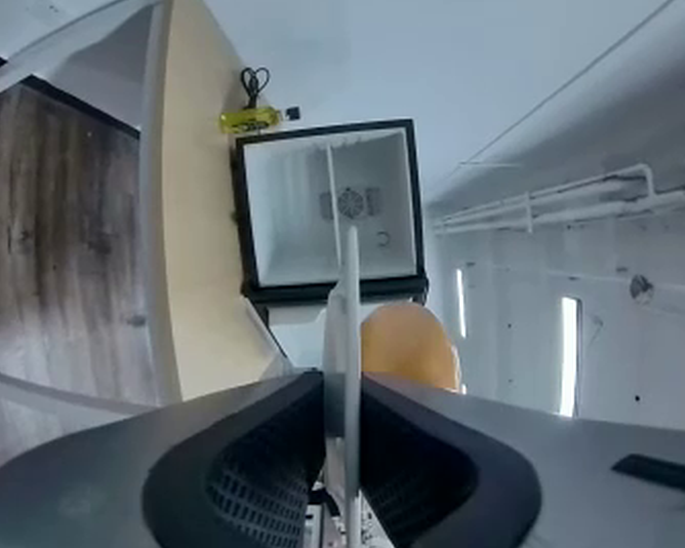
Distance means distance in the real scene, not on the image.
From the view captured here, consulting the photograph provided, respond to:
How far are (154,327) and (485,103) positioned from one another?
5.061 ft

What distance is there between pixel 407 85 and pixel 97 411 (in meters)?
1.377

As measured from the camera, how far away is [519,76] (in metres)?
1.002

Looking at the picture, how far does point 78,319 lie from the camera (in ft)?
3.045

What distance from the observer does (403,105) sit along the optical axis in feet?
4.106

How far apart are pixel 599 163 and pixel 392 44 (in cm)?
241.3

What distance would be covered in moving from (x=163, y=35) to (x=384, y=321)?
2.008 feet

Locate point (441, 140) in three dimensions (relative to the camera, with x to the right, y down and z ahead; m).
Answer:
(0.639, -0.824, 1.786)

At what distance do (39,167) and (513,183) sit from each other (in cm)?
380.4

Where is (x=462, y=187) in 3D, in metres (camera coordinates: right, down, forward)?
(1.462, -1.008, 3.517)

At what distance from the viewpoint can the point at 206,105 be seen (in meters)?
0.566

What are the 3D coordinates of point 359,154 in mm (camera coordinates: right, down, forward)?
(55, -354, 876)

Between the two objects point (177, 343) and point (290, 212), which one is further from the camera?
point (290, 212)

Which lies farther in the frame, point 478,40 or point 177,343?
point 478,40

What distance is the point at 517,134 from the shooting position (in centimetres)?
169.9

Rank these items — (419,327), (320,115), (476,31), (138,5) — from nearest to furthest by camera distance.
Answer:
(419,327) < (138,5) < (476,31) < (320,115)

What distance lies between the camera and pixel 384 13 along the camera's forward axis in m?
0.642

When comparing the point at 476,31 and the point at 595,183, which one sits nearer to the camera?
the point at 476,31

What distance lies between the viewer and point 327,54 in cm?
81.7

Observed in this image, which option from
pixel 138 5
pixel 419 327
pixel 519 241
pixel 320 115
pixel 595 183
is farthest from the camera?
pixel 519 241

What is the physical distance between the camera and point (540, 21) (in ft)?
2.137

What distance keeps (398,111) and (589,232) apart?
8.660 ft

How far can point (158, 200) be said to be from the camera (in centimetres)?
42.4
